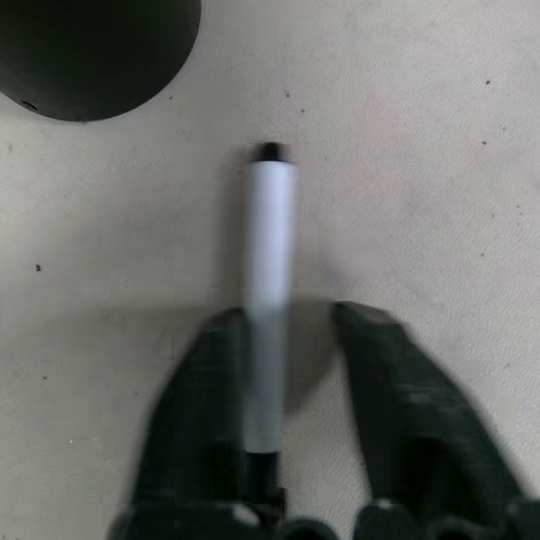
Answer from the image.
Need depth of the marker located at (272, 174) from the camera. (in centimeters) 10.6 cm
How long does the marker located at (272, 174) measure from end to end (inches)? 3.2 in
